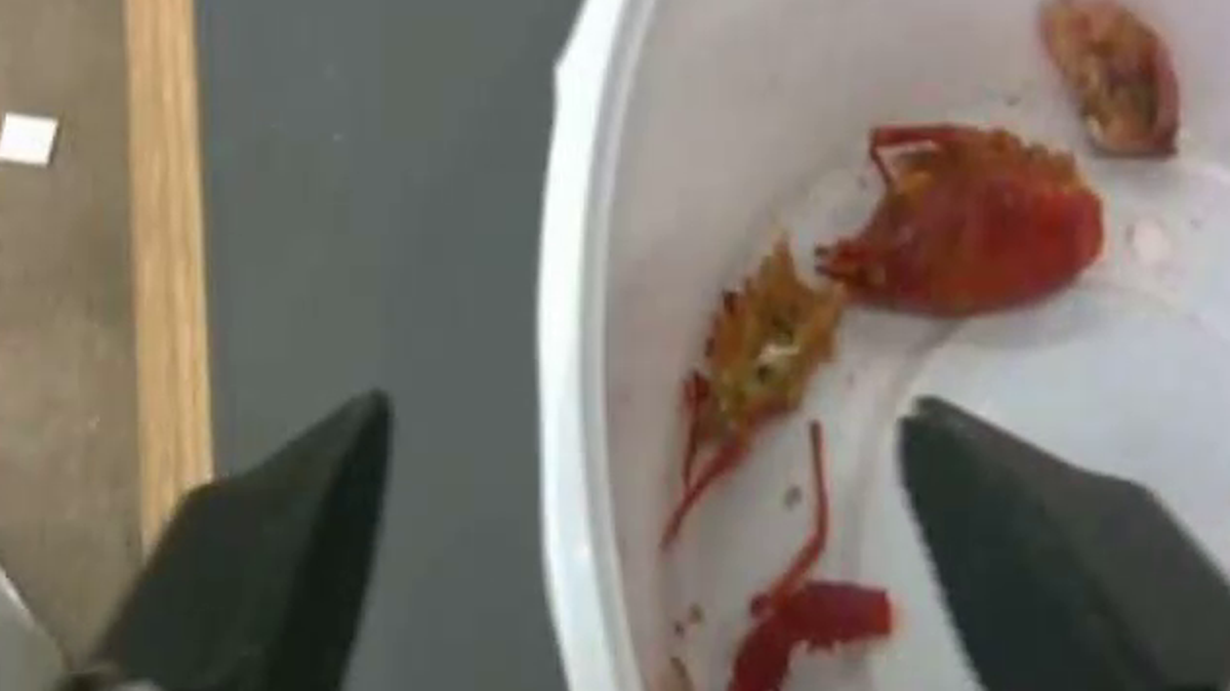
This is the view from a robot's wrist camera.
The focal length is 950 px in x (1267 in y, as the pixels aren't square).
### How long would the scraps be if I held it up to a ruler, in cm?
4.6cm

